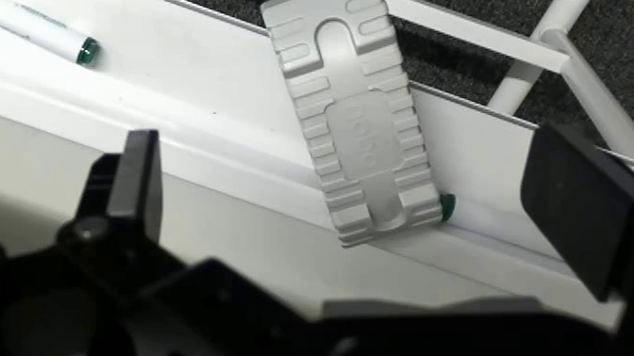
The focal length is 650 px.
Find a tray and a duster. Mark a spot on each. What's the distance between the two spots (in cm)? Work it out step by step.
Tray: pixel (199, 66), depth: about 33.6 cm
Duster: pixel (356, 112), depth: about 28.0 cm
Offset across the image: about 7.7 cm
Depth offset = 33.6 - 28.0 = 5.6 cm
Total distance = sqrt(offset across the image^2 + depth offset^2) = sqrt(7.7^2 + 5.6^2) = 9.5 cm
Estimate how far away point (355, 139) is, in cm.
28.4
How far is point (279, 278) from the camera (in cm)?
37.6
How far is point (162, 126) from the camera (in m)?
0.352
